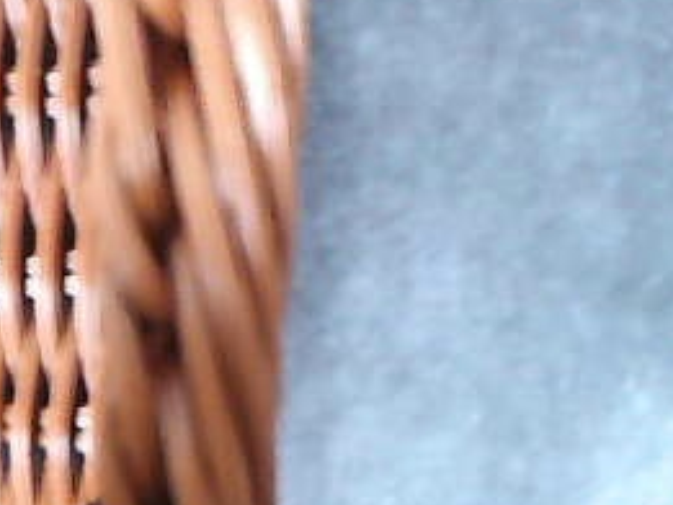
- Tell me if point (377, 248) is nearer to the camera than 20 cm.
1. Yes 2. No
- 1. Yes
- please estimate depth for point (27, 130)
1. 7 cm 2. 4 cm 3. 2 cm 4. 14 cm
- 4. 14 cm
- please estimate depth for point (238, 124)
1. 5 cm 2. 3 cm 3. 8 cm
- 3. 8 cm
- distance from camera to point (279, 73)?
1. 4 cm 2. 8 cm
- 2. 8 cm
